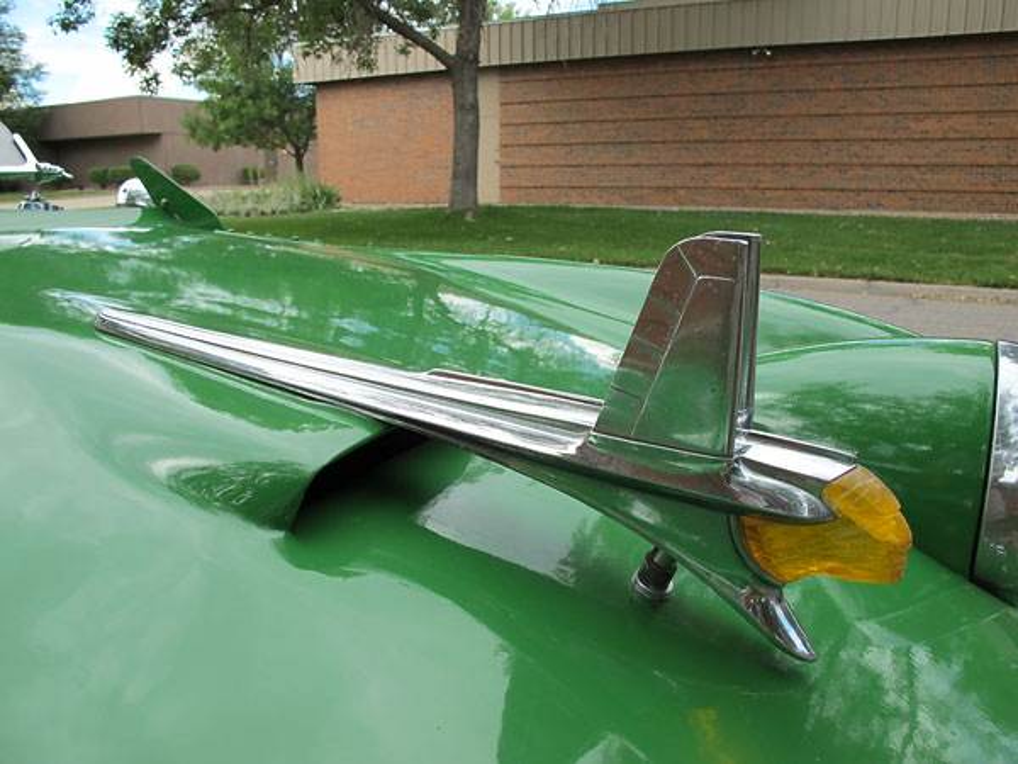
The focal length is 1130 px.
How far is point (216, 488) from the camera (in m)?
0.515
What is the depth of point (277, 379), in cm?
54.7
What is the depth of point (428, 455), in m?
0.560
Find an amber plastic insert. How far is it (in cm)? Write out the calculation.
Position in the image: (839, 539)
Endpoints: (750, 552), (906, 523)
Size in pixels = √((906 - 750)² + (552 - 523)²) = 159 px
Actual size ≈ 6.5 cm
Distance = focal length · actual size / size in pixels = 1130 · 6.5 / 159 = 46.2 cm
